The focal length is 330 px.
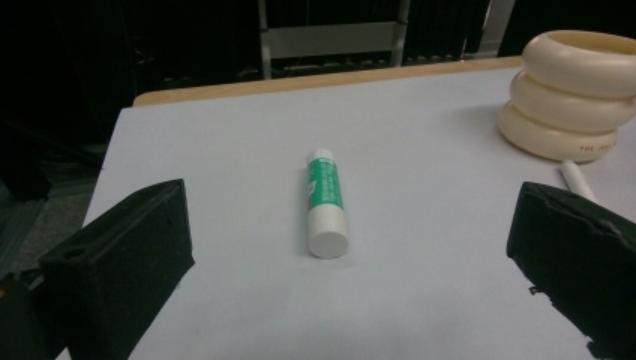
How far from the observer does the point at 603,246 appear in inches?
2.52

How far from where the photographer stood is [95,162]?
121.7 cm

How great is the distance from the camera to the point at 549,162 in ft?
1.01

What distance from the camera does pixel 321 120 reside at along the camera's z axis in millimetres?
368

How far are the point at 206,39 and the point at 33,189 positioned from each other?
101.0 cm

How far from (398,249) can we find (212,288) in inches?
4.82

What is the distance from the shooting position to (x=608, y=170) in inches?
11.90

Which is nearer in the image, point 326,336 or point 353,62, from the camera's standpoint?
point 326,336

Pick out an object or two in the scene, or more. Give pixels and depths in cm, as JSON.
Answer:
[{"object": "glue stick", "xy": [326, 203], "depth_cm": 22.1}]

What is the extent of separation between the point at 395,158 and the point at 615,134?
7.87 inches

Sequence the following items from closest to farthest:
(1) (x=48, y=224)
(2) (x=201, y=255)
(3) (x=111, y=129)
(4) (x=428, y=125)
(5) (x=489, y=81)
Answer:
(2) (x=201, y=255) → (4) (x=428, y=125) → (5) (x=489, y=81) → (1) (x=48, y=224) → (3) (x=111, y=129)

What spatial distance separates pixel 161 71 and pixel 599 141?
1.92 metres

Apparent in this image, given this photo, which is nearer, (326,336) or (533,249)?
(533,249)

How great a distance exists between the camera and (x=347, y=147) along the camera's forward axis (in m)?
0.32

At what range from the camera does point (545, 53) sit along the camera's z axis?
28.0 centimetres

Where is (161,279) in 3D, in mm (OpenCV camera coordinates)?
(-35, 22, 72)

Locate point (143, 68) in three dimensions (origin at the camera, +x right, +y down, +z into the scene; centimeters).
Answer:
(-79.6, -51.2, 147.4)

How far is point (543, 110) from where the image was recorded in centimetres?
29.0
